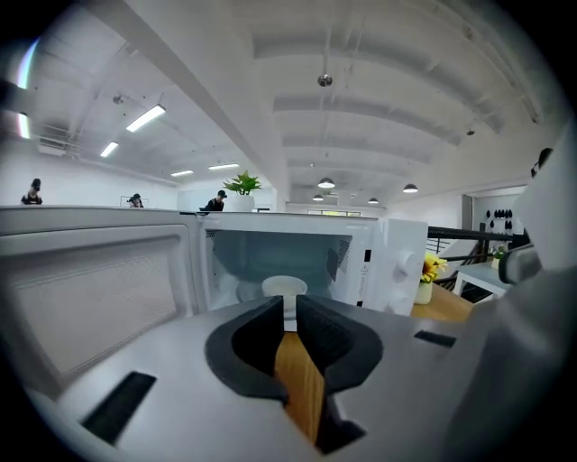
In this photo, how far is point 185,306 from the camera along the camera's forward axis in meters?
0.199

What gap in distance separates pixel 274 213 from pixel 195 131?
4.317m

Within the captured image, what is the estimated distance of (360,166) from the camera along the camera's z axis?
4577mm

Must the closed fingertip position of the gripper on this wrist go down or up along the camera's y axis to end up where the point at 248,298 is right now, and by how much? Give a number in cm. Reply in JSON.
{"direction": "down", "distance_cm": 10.6}

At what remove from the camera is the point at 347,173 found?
17.018ft

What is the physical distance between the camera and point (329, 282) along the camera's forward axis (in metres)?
0.378

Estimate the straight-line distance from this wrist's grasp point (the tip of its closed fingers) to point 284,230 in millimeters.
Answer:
136

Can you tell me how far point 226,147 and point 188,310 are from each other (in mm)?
4651

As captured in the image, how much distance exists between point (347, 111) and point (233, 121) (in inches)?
105.83

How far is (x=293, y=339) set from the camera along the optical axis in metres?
0.243

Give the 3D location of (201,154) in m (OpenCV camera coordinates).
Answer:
(-2.961, -2.587, 3.766)

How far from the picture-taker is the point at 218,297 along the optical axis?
284 millimetres

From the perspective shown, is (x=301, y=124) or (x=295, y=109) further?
(x=301, y=124)

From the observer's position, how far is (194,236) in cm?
22.2

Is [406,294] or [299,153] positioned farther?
[299,153]

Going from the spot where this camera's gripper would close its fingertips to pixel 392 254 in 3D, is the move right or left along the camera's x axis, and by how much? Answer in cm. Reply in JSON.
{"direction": "right", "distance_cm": 16.3}

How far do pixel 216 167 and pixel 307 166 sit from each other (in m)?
3.493

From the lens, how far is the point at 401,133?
2.584 metres

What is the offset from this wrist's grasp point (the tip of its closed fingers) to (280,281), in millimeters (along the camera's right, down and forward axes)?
(-29, 68, 209)

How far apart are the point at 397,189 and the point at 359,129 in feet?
12.309

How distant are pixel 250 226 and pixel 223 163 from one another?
541.8 cm

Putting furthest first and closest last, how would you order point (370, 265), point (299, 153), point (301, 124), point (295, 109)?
point (299, 153), point (301, 124), point (295, 109), point (370, 265)

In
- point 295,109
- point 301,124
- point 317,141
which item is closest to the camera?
point 295,109

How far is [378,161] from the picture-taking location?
4088 millimetres

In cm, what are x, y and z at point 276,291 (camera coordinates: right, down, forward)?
(-2.9, 13.6, 29.0)

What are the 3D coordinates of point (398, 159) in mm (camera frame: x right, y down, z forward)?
(3783, -2519, 3673)
